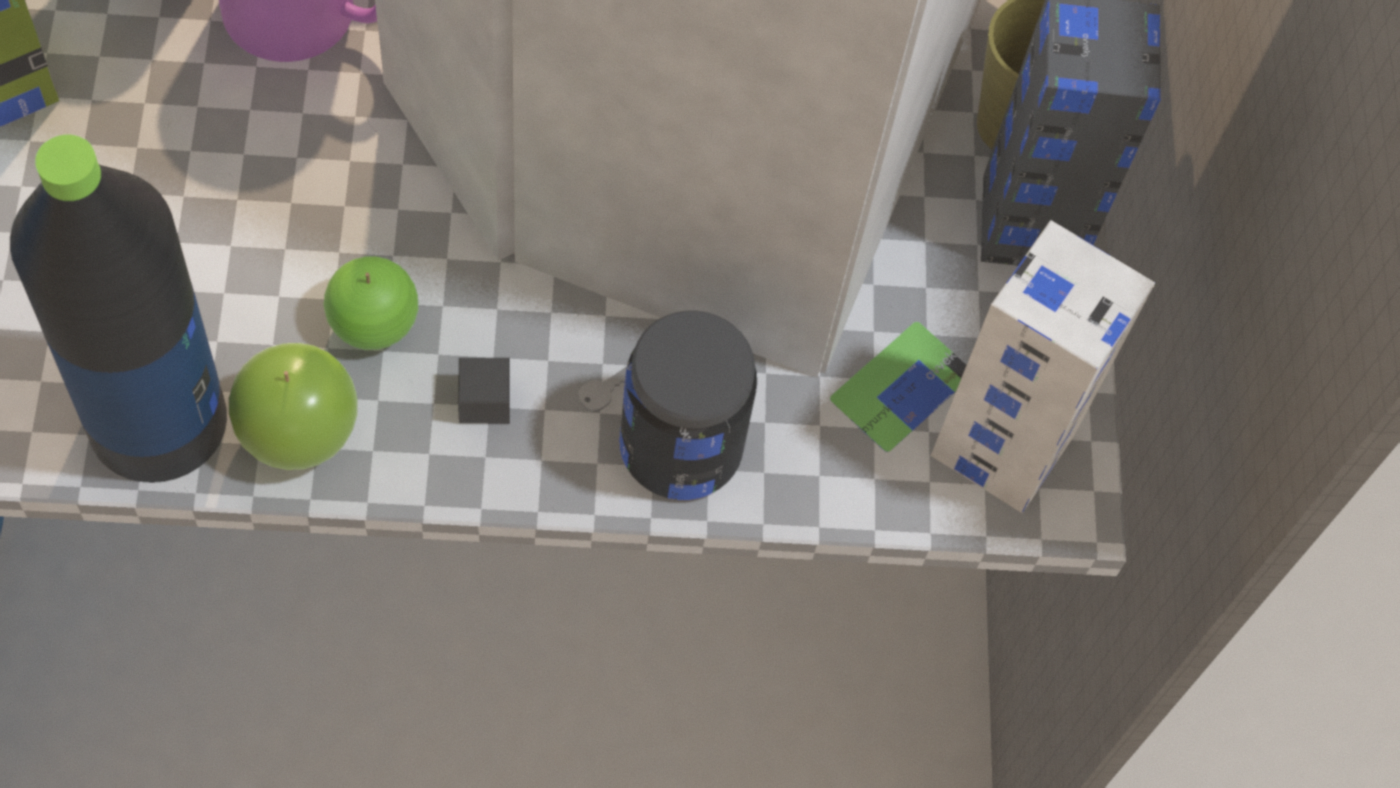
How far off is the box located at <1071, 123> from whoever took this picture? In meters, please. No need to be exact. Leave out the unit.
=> 1.3
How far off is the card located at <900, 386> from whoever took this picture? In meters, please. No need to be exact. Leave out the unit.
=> 1.4
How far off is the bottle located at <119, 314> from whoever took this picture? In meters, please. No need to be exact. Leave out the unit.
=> 1.2
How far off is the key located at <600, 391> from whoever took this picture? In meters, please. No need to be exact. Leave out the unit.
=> 1.4
